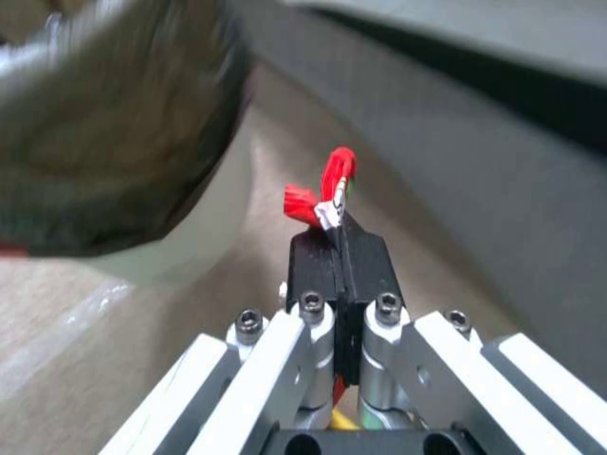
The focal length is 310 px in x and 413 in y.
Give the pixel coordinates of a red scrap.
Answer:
(319, 196)

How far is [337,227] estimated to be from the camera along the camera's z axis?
12.7 cm

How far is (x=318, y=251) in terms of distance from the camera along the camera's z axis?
0.12 metres
